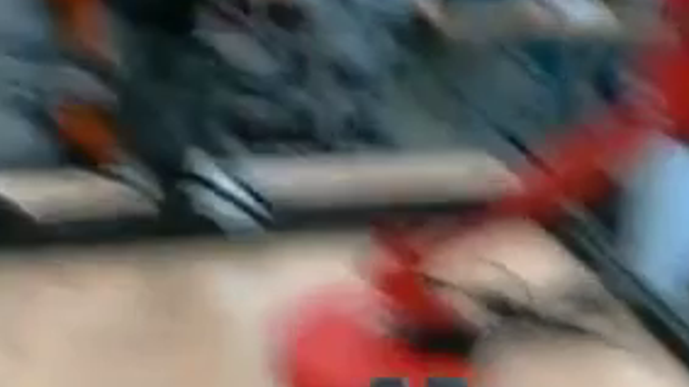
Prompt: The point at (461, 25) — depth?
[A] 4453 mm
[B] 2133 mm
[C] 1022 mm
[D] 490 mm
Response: B

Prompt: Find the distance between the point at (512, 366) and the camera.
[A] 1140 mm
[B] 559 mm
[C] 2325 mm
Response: B

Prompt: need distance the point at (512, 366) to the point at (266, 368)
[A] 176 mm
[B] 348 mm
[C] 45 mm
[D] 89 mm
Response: A

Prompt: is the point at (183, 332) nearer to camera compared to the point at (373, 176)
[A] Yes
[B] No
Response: A

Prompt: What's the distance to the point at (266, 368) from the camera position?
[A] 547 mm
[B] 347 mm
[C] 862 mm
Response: A

